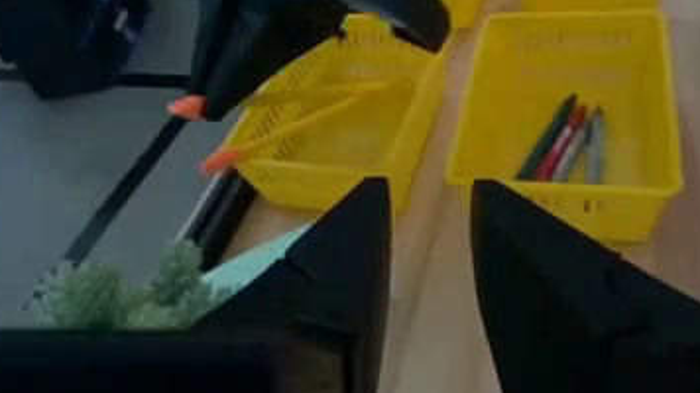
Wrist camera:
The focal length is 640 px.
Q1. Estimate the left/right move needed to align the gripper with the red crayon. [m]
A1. Right by 0.091 metres

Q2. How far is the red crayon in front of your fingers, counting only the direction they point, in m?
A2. 0.255 metres

